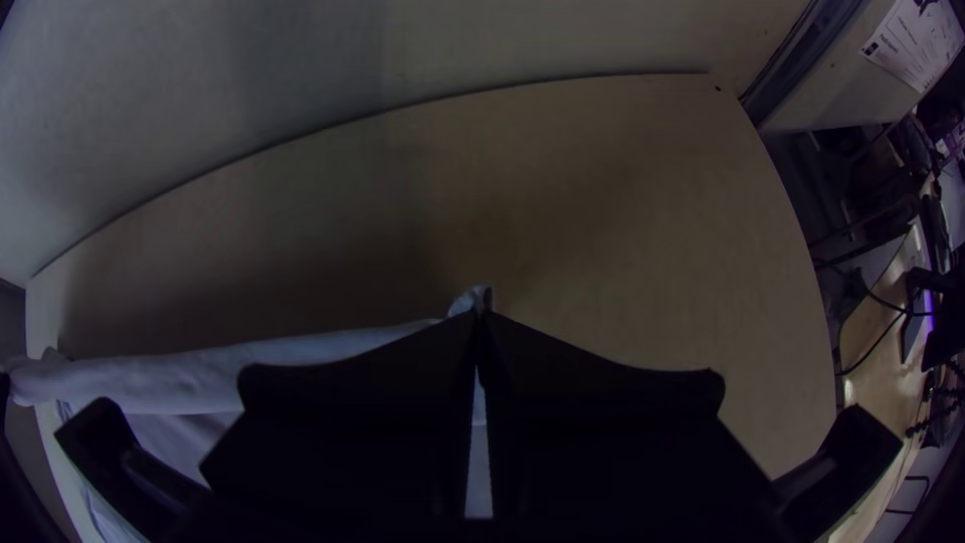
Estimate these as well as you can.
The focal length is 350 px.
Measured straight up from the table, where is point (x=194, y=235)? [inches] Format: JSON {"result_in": 0.0}
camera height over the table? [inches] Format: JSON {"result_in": 7.7}
